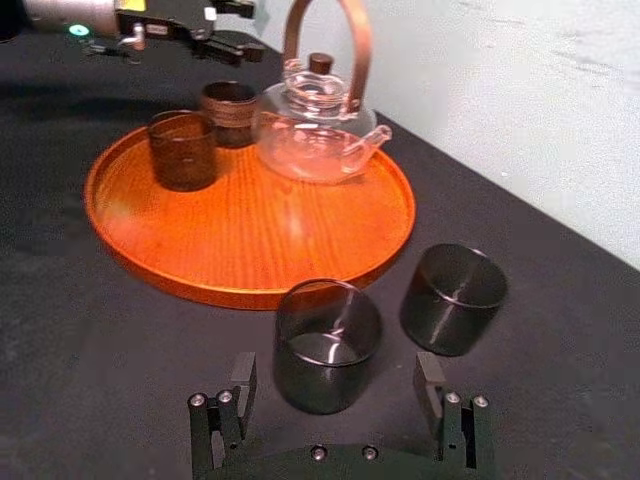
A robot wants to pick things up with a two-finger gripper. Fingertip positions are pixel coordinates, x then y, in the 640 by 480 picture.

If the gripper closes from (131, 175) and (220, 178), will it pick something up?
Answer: No

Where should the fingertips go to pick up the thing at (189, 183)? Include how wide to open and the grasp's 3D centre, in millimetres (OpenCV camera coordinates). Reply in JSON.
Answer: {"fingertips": [[139, 153], [226, 150]], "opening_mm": 85, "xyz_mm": [-143, -97, 405]}

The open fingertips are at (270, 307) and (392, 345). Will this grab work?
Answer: Yes

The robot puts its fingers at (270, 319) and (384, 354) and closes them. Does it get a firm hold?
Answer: Yes

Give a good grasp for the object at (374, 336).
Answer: [[259, 327], [390, 359]]

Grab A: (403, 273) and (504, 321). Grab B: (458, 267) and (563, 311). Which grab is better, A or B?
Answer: A

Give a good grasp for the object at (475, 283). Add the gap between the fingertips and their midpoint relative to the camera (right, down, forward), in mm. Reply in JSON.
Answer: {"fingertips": [[400, 273], [506, 327]], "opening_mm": 86, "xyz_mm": [98, 40, 299]}

